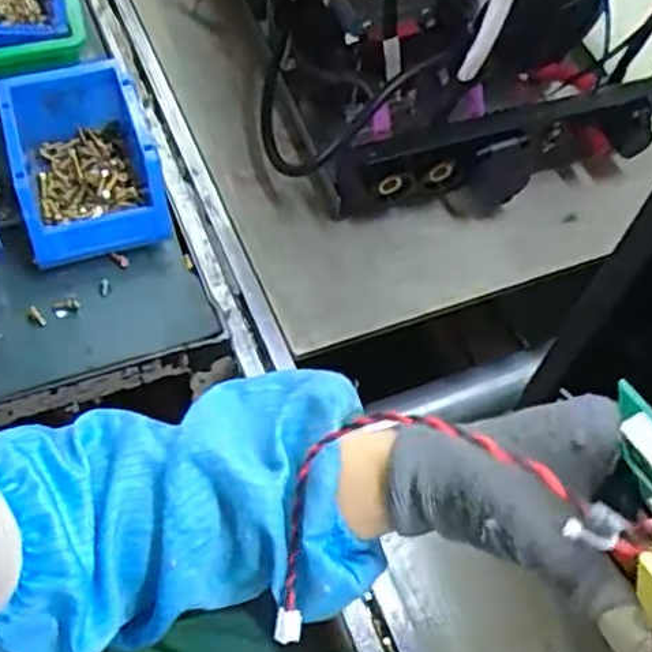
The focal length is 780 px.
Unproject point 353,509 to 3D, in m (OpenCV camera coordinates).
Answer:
(0.012, 0.085, 0.366)

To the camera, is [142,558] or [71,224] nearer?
[142,558]

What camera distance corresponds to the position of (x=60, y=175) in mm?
639

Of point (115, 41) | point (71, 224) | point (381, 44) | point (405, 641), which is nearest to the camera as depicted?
point (405, 641)

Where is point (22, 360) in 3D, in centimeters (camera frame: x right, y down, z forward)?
(-22.6, 2.6, 56.5)

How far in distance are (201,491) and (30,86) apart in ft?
1.376

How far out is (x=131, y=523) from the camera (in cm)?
36.1

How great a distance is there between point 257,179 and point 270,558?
1.422 feet

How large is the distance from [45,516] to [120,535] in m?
0.039

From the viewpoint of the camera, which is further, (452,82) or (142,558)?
(452,82)

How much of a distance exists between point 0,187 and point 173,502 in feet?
1.288

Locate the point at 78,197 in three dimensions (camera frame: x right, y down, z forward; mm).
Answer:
(-206, -107, 635)

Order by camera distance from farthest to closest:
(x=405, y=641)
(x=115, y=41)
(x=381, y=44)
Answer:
(x=115, y=41), (x=381, y=44), (x=405, y=641)

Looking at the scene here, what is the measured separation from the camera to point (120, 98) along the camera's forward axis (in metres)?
0.644

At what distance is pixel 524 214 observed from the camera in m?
0.706

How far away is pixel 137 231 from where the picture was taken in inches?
23.48

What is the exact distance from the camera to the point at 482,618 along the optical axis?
53.0 cm

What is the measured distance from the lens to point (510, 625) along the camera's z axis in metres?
0.528

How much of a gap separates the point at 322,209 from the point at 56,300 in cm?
24.2

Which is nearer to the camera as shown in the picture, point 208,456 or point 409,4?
point 208,456

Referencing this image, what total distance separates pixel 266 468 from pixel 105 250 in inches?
12.09

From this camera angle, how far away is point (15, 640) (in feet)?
1.123

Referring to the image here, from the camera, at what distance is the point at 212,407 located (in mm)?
404
